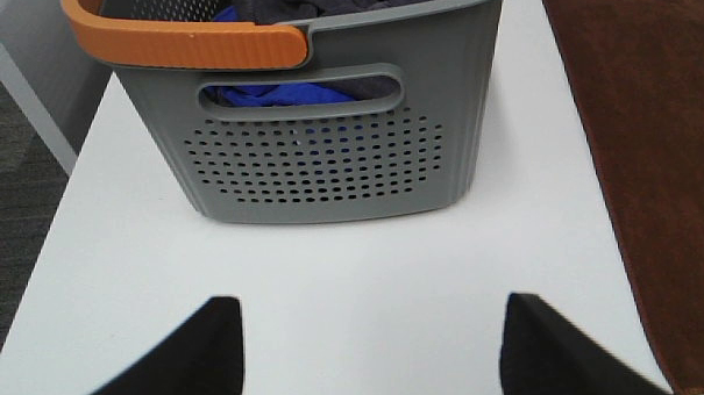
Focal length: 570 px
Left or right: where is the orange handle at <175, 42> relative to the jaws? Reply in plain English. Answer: From the hand's current position, the orange handle at <175, 42> is to the left.
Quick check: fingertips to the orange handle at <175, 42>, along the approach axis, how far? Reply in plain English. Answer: Along the tool axis, the orange handle at <175, 42> sits beyond the tool tip by 208 mm.
